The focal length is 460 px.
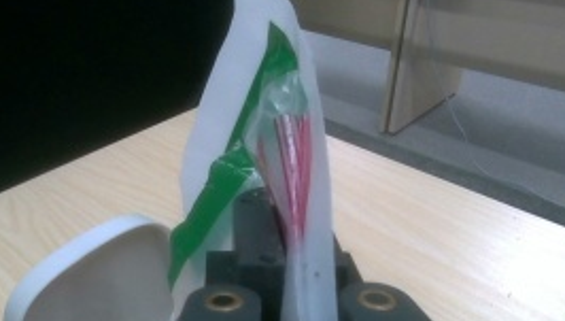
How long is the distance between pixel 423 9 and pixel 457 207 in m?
1.410

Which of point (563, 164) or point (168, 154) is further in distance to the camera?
point (563, 164)

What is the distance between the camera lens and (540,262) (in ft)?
1.365

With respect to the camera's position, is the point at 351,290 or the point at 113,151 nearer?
the point at 351,290

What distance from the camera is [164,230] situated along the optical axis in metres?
0.183

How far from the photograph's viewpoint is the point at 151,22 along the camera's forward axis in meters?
0.949

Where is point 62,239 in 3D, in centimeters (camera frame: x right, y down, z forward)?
(-21.0, 7.5, 41.6)

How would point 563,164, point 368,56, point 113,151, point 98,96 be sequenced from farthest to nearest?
point 368,56
point 563,164
point 98,96
point 113,151

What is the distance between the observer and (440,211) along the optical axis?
1.553 feet

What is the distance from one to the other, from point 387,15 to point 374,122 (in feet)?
1.618

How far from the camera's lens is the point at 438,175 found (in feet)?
5.958

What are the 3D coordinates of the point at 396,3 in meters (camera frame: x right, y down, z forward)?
(0.401, -0.563, 1.765)

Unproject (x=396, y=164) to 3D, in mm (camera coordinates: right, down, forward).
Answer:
(127, 6, 546)

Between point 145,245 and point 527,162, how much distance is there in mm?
1991

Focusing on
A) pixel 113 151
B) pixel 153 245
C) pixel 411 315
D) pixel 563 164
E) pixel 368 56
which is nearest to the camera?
pixel 411 315

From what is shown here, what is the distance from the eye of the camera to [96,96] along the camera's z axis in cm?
88.6

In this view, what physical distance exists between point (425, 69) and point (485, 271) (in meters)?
1.711

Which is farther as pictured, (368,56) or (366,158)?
(368,56)

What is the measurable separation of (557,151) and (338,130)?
0.854 m

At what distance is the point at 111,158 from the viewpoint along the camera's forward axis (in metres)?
0.541

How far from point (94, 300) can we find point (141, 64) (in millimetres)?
862

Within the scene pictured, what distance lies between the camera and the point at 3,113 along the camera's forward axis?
742 millimetres

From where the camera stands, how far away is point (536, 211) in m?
1.629
